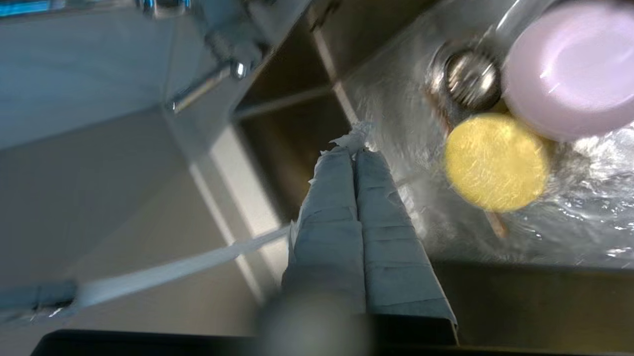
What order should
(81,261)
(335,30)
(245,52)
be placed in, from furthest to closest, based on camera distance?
(81,261)
(335,30)
(245,52)

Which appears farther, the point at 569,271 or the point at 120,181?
the point at 120,181

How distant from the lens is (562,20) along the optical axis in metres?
0.306

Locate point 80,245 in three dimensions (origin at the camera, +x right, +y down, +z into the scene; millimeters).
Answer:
(-401, 114, 547)

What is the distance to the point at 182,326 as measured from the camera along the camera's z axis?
598mm

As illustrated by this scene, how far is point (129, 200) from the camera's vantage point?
59.7 cm

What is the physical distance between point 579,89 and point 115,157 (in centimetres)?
69.9

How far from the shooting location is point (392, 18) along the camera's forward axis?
1.306 ft

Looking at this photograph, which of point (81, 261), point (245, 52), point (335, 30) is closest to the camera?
point (245, 52)

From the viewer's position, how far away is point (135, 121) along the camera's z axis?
0.630 m

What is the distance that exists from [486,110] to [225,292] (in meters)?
0.559

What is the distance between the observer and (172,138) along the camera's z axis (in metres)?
0.656

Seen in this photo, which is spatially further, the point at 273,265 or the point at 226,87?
the point at 273,265

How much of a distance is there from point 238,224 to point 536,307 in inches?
20.40

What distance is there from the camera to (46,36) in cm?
33.9

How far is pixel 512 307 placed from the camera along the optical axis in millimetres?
438

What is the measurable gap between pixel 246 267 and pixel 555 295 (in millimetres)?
520

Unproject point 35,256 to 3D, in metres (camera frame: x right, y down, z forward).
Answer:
(-0.450, 0.125, 0.518)

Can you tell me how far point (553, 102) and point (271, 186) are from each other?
15.42 inches

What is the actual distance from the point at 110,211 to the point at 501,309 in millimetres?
655

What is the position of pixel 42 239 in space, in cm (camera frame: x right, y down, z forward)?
(-44.7, 10.0, 52.6)

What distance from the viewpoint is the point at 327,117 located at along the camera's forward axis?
605mm

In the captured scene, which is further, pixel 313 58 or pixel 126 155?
pixel 126 155
